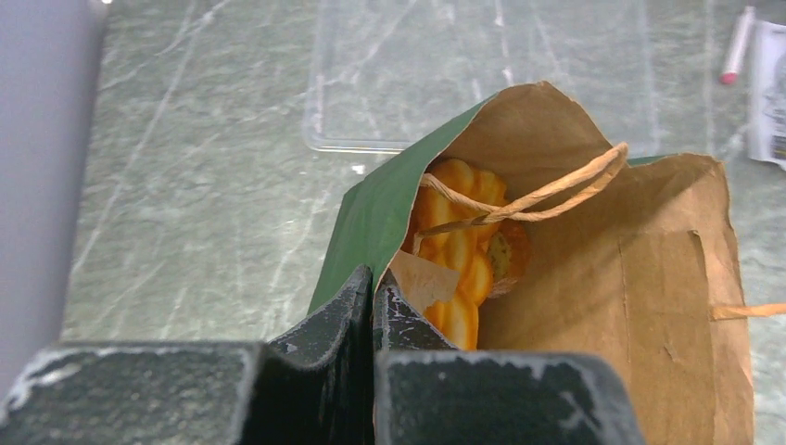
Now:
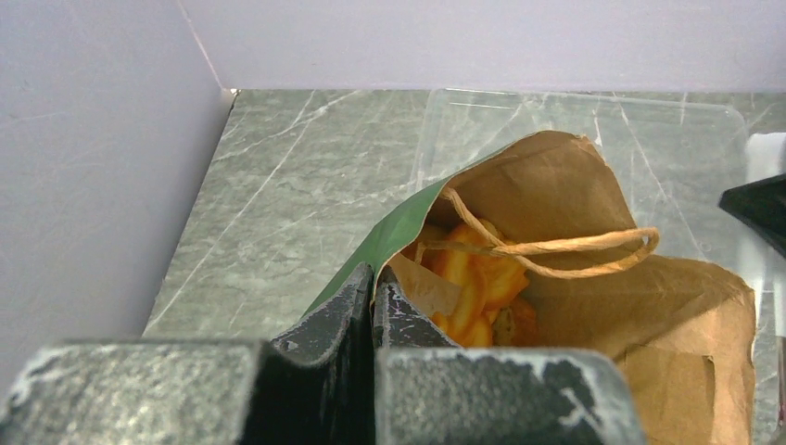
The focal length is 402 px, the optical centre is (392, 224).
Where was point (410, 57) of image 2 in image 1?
out of view
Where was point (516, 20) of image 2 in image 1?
out of view
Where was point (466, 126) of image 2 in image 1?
[364, 19]
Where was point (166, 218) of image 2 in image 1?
[63, 160]
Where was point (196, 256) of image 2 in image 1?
[104, 195]
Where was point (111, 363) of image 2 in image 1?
on the gripper
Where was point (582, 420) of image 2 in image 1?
on the gripper
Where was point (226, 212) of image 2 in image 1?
[126, 146]
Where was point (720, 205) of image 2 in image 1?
moved
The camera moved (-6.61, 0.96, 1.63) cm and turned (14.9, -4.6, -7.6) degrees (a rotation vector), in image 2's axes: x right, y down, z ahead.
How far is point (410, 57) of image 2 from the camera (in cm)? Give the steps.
Match in image 1: out of view, so can't triangulate
Estimated depth ≈ 54.1 cm
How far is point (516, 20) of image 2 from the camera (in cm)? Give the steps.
Match in image 1: out of view, so can't triangulate
Estimated depth ≈ 48.3 cm
